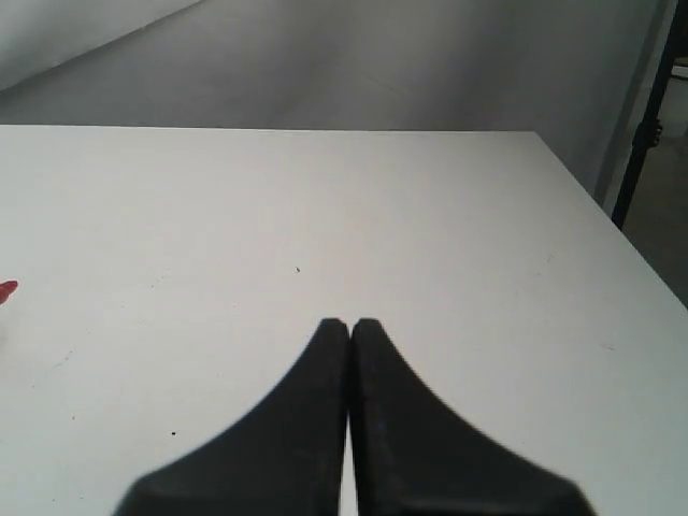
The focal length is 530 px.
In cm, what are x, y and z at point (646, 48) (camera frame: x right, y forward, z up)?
(47.8, 84.0, 29.5)

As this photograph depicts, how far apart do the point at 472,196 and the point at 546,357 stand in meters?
0.223

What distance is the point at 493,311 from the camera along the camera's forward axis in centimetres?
40.4

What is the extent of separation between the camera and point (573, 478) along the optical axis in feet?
0.963

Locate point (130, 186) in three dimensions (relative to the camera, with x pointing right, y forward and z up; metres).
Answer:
(-0.214, 0.538, 0.051)

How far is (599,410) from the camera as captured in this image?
332 mm

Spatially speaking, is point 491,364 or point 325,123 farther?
point 325,123

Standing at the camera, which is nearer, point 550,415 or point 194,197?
point 550,415

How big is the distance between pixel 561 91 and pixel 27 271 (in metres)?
0.805

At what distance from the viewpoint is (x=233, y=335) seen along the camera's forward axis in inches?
14.64

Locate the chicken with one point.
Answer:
[6,288]

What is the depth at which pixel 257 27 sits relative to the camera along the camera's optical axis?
0.828 meters

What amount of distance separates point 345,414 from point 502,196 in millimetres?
492

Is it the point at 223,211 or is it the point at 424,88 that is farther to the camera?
the point at 424,88

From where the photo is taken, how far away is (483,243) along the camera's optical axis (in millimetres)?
480

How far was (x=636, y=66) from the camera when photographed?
0.856 m

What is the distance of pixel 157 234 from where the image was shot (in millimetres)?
470

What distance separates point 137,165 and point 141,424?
0.343 metres
